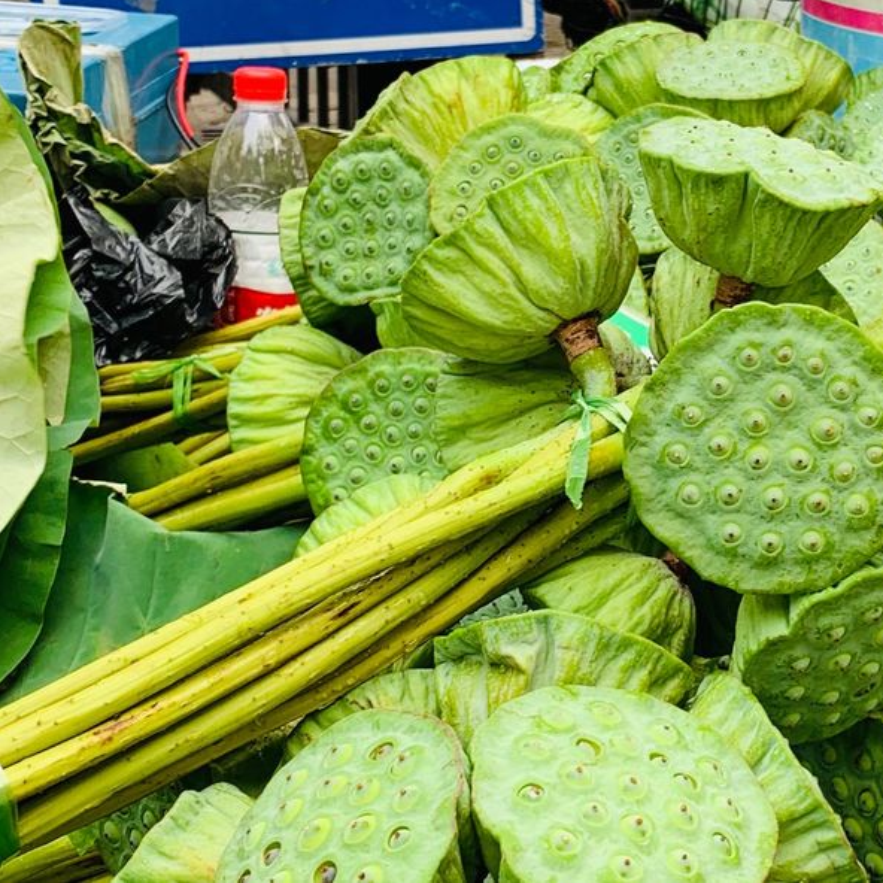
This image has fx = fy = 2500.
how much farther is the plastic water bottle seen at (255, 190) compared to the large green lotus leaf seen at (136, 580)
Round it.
39 cm
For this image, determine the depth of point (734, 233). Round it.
116 cm
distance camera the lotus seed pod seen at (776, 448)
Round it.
107 cm
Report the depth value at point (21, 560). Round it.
113 cm
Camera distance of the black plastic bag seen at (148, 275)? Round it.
141 cm
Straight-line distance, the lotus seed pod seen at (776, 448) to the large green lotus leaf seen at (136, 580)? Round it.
31 cm
